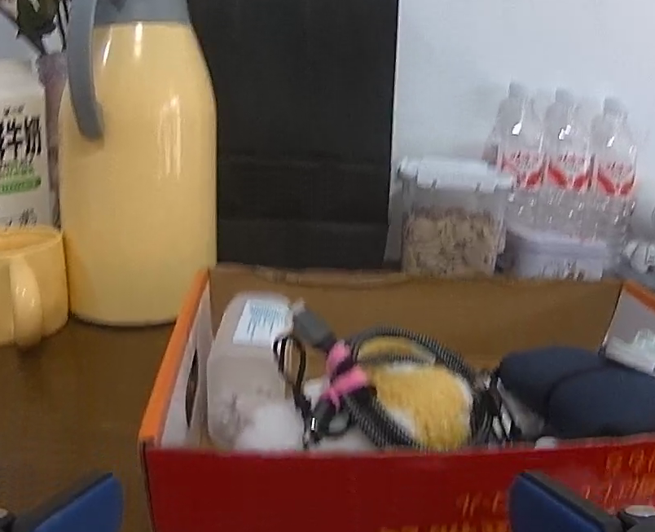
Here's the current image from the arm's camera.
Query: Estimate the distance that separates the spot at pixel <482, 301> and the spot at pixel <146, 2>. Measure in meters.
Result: Just about 0.358m.
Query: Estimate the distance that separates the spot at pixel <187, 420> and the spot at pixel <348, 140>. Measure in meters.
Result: Just about 0.385m.
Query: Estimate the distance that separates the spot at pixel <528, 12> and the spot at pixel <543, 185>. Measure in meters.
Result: Just about 0.219m.
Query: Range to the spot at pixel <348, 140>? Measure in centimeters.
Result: 60.5cm or so.
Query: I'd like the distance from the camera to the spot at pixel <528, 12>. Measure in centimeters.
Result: The spot at pixel <528, 12> sits about 67.9cm away.
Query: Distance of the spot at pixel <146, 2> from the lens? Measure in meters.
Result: Looks like 0.453m.
